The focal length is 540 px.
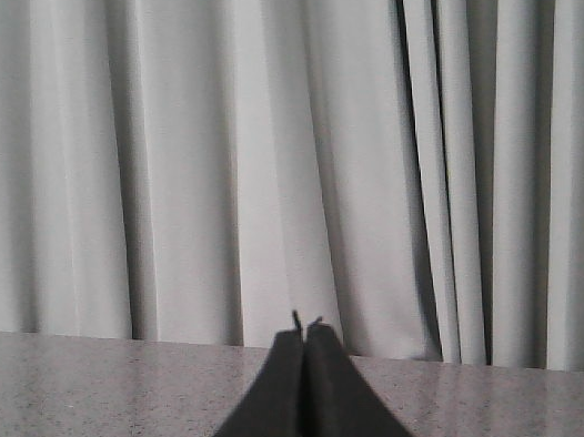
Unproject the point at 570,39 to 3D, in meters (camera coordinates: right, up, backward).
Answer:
(0.289, 0.186, -0.563)

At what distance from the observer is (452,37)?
592mm

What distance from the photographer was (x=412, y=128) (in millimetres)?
629

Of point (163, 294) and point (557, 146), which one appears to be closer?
point (557, 146)

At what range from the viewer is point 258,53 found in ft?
2.16

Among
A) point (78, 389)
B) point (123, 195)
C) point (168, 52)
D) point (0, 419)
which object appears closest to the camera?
point (0, 419)

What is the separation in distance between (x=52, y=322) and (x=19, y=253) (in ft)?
0.36

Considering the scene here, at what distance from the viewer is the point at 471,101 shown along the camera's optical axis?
60.7 centimetres

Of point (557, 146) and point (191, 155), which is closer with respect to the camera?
point (557, 146)

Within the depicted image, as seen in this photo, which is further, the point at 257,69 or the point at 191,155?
the point at 191,155

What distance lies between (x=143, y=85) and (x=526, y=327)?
55.1 centimetres

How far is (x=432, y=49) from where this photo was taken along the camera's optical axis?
23.57 inches

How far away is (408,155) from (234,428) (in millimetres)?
580

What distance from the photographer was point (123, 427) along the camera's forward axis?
47.3 cm

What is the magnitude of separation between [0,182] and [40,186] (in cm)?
5.1

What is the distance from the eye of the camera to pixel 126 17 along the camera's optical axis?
28.97 inches

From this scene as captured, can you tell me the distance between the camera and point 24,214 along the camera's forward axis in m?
0.80

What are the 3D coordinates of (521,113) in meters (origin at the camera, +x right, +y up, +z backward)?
(0.251, 0.115, -0.593)

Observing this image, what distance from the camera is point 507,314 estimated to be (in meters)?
0.62

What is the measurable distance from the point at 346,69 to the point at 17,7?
0.48 meters

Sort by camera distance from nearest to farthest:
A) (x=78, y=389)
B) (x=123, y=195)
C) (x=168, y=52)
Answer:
(x=78, y=389)
(x=168, y=52)
(x=123, y=195)

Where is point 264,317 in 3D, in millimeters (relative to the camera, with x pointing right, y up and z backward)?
(-34, -126, -691)

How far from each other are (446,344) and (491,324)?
0.06 m
